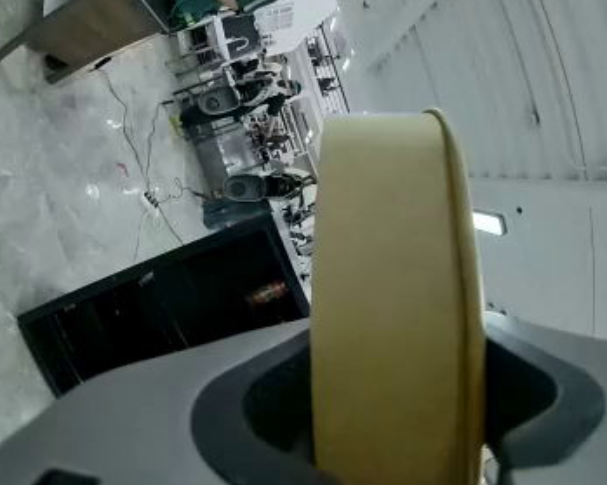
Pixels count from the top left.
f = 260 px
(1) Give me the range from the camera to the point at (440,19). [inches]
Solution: The point at (440,19) sits about 62.2 in away.
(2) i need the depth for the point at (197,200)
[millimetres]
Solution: Around 3091 mm.
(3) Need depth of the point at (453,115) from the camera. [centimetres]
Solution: Estimated at 206.8 cm.
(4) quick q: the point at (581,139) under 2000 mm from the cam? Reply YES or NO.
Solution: YES
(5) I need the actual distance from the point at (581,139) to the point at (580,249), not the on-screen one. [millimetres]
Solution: Best guess: 842 mm.
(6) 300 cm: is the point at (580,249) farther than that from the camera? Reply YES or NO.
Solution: NO
